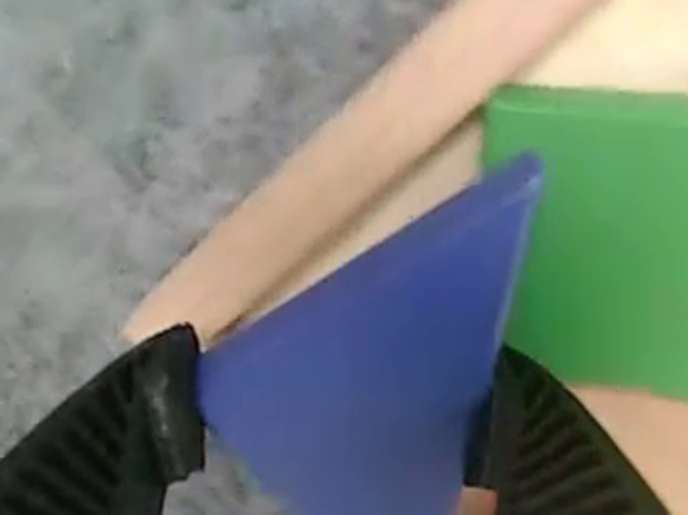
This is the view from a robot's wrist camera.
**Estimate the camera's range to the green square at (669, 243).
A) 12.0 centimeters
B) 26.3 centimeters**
A)

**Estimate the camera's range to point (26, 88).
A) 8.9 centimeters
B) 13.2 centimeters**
B)

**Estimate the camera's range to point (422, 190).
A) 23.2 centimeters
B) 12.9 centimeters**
B)

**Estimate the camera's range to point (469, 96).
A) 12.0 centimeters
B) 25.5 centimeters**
A)

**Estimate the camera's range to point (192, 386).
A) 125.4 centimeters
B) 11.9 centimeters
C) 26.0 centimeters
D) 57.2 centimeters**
B)

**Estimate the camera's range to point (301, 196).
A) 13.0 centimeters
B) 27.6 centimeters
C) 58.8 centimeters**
A)

